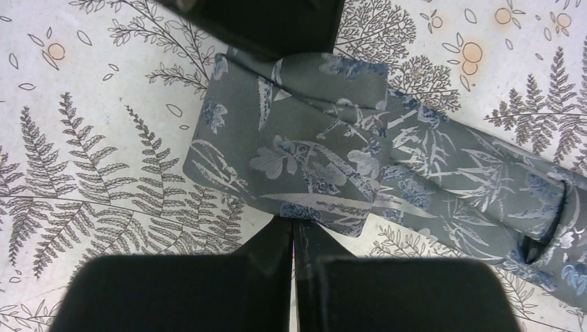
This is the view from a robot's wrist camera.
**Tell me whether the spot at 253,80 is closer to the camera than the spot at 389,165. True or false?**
true

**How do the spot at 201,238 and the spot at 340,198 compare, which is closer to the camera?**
Looks like the spot at 340,198.

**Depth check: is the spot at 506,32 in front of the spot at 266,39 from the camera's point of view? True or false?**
false

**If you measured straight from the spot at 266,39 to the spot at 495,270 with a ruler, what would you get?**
They're about 0.17 metres apart.

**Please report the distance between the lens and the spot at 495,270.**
It's about 0.17 metres away.

